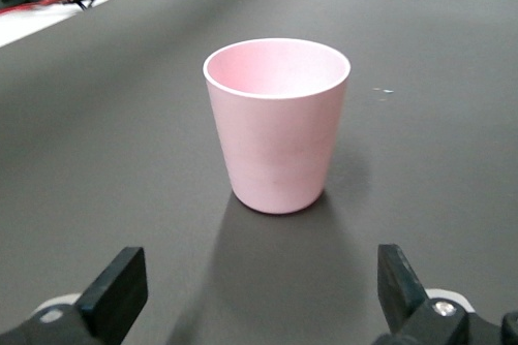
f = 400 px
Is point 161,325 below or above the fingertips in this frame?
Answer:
Below.
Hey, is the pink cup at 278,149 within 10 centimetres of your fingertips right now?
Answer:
Yes.
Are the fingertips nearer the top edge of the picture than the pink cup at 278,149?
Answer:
No.
